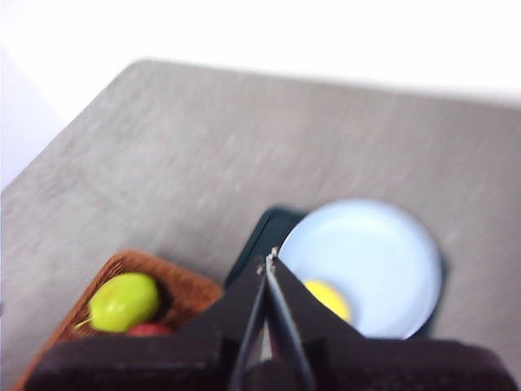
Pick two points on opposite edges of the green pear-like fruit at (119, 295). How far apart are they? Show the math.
True size ~ 6.7 cm
Opposite edges: (112, 278), (132, 326)
Size in pixels = sqrt((132 - 112)**2 + (326 - 278)**2) = 52 px
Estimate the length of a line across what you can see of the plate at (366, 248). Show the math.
True size ~ 18.8 cm
Opposite edges: (314, 211), (430, 313)
Size in pixels = sqrt((430 - 314)**2 + (313 - 211)**2) = 154 px
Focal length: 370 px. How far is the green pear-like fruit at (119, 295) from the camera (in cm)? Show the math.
Distance from the camera = focal length * true size / size in pixels = 370 * 6.7 / 52 = 47.7 cm
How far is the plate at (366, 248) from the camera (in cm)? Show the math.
Distance from the camera = focal length * true size / size in pixels = 370 * 18.8 / 154 = 45.2 cm
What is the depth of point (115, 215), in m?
0.653
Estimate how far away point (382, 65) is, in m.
0.650
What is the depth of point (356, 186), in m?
0.561
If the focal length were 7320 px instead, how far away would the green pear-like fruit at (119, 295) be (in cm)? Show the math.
Distance from the camera = focal length * true size / size in pixels = 7320 * 6.7 / 52 = 943.2 cm
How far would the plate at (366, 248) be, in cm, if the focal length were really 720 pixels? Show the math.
Distance from the camera = focal length * true size / size in pixels = 720 * 18.8 / 154 = 87.9 cm
